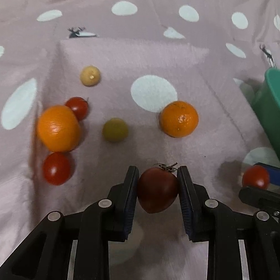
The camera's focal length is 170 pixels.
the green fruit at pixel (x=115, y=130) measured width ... 28 mm.
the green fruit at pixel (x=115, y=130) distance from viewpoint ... 171 mm.
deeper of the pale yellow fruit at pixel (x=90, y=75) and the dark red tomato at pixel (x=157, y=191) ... The pale yellow fruit.
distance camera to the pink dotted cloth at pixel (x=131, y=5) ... 387 mm.
